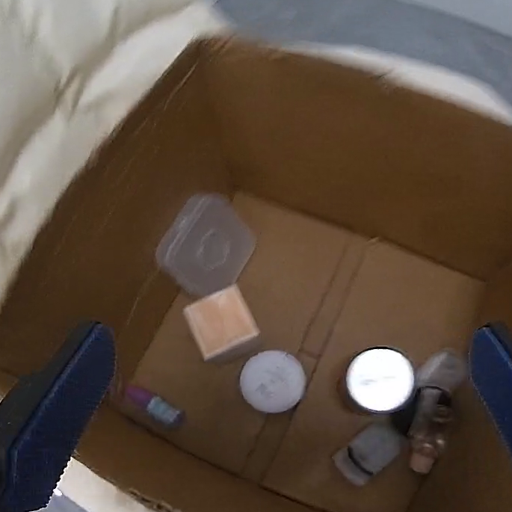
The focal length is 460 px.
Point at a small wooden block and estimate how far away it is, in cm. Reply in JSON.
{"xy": [221, 322], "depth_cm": 38.1}
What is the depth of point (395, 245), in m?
0.459
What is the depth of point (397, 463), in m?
0.354
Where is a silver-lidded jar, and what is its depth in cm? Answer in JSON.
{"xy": [377, 380], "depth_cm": 33.7}
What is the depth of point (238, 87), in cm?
35.5
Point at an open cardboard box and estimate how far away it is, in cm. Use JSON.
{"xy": [219, 112], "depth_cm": 39.2}
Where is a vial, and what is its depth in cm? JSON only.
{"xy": [153, 405], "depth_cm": 36.6}
